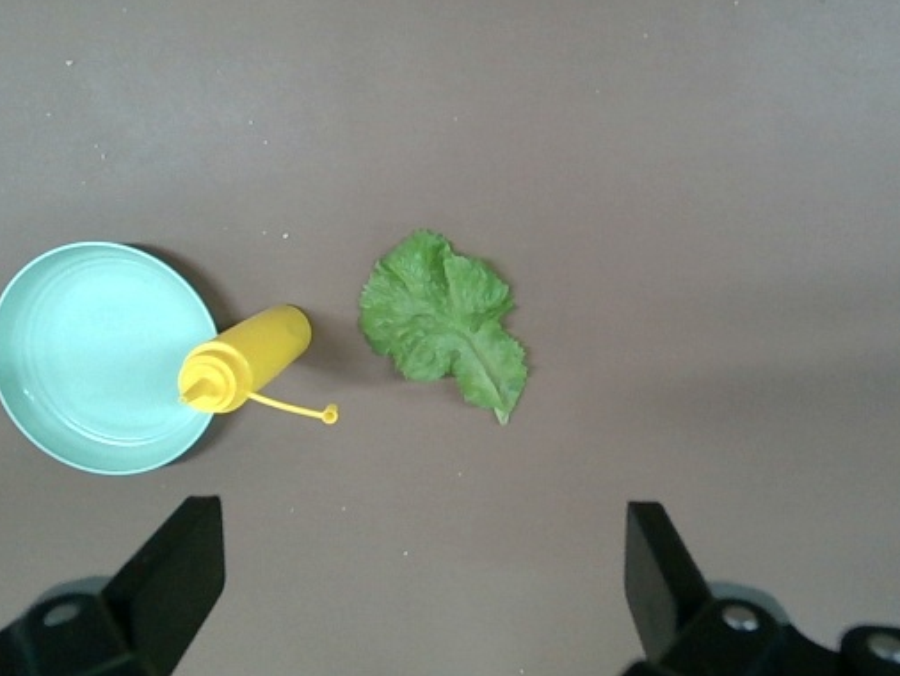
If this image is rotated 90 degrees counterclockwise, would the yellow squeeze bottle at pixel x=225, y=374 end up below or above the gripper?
below
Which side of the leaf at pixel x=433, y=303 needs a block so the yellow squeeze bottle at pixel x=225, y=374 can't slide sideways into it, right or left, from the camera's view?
left
